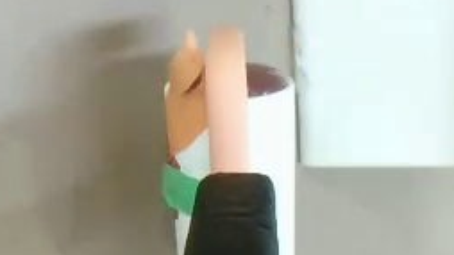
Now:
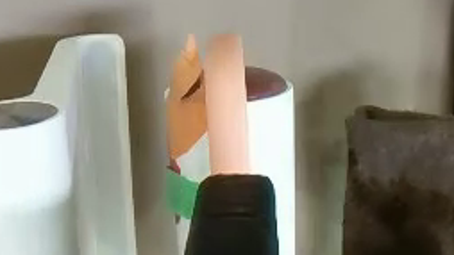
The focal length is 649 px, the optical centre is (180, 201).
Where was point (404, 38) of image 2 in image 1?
out of view
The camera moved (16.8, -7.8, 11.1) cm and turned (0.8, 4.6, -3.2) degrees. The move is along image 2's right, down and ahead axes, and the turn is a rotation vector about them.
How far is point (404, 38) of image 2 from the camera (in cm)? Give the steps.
In image 1: out of view, so can't triangulate
Estimated depth ~ 38.6 cm
